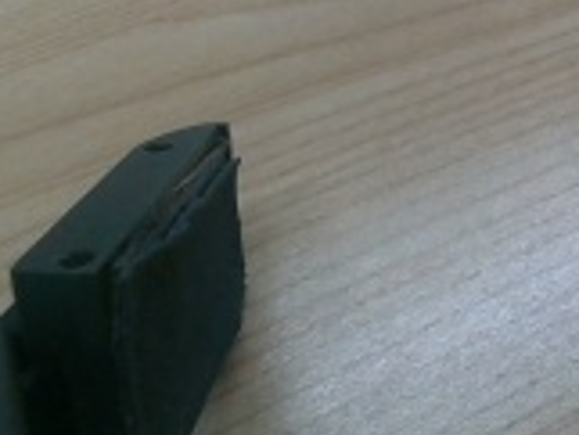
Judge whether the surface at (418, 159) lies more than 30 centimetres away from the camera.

No.

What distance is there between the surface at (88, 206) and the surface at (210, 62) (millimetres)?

50

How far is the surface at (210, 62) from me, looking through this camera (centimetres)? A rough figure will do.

12

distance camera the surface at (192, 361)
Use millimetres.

82

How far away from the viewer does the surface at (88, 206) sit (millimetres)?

78

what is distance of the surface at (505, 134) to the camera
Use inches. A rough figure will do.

4

